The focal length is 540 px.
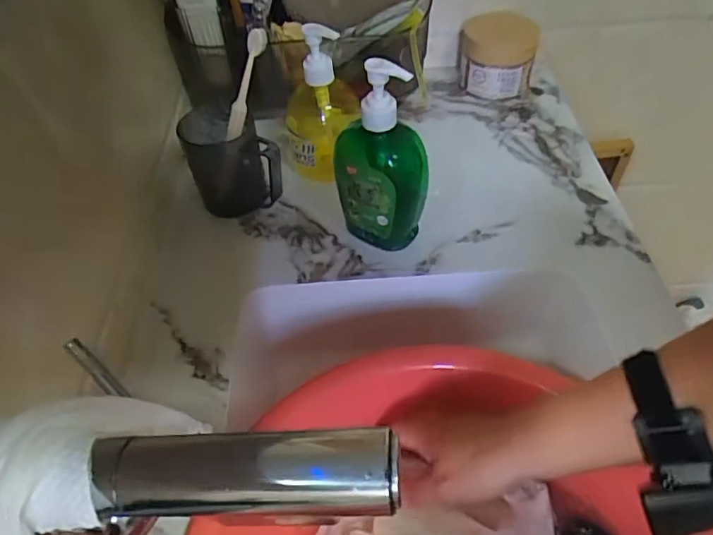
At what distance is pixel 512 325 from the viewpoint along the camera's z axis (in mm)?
569

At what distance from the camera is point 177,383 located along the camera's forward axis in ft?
1.534

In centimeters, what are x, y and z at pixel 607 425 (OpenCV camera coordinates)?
(15.7, 9.9, 33.7)

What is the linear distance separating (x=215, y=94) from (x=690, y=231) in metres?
0.882

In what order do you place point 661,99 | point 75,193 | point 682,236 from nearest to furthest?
point 75,193 < point 661,99 < point 682,236

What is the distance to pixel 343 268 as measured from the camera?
21.30 inches

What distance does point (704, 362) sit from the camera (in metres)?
0.311

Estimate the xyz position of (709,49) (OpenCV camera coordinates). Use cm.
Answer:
(50.2, -31.0, 76.6)

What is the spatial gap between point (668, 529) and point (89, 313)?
60.1cm

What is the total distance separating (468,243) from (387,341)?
0.441ft

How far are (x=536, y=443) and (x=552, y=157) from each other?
0.387 m

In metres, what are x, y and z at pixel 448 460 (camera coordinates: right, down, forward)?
(0.067, 0.141, 0.394)

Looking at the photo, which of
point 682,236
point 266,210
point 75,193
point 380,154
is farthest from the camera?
point 682,236

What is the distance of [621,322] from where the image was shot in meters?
0.558

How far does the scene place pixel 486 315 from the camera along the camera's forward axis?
56.4 cm

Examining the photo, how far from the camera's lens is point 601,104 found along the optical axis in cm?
81.6

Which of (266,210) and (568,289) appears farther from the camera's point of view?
(266,210)

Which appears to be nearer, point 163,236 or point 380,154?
point 380,154

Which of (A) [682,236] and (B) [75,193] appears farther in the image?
(A) [682,236]

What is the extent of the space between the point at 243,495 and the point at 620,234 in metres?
0.482

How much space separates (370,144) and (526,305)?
9.24 inches

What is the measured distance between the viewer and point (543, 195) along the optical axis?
599 millimetres

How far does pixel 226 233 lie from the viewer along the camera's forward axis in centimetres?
59.3
